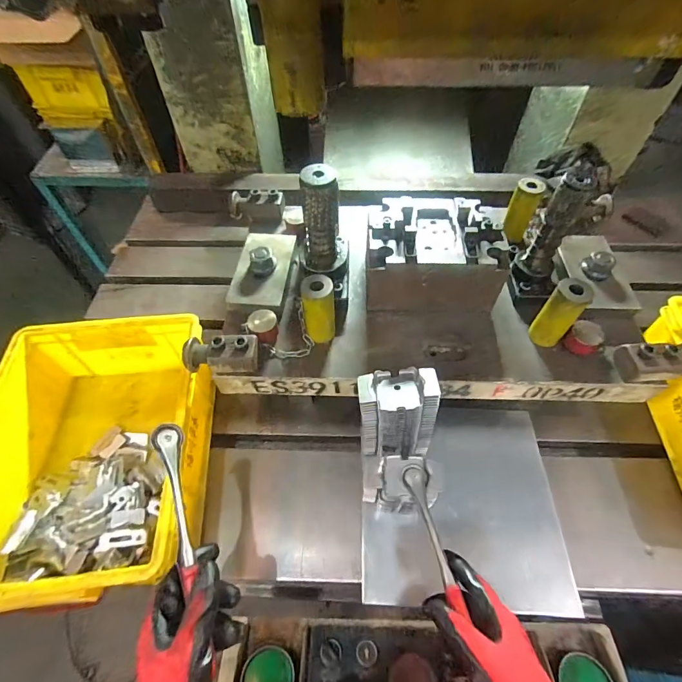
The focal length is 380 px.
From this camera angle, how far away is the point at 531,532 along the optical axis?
1.651ft

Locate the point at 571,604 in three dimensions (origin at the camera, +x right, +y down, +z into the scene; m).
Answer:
(0.277, 0.317, 0.461)

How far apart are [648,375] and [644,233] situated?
601 mm

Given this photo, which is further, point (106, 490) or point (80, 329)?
point (80, 329)

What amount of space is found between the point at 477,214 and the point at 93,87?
1.202m

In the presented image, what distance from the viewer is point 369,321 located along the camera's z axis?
54.8 centimetres

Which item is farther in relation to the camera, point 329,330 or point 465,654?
point 329,330

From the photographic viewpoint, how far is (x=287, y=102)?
10.94 inches

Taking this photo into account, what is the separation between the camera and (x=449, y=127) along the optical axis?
116.6 centimetres

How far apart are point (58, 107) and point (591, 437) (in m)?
1.582

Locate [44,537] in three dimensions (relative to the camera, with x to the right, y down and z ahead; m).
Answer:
(-0.359, 0.239, 0.465)

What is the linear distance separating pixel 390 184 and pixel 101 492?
777 millimetres

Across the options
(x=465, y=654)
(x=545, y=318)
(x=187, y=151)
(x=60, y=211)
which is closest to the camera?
(x=465, y=654)

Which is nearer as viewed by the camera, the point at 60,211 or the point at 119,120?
the point at 119,120

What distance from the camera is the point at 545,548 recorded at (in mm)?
493

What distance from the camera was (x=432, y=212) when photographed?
1.789 feet

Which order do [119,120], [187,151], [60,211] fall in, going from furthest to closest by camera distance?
1. [60,211]
2. [119,120]
3. [187,151]

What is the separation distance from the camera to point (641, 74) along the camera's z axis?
290 mm

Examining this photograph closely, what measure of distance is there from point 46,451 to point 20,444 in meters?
0.047

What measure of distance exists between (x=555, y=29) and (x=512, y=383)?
36.8 cm

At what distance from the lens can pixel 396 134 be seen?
3.844ft

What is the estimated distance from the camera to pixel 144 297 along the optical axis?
0.769 m

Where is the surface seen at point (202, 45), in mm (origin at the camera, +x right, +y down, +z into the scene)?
(-257, -547, 710)
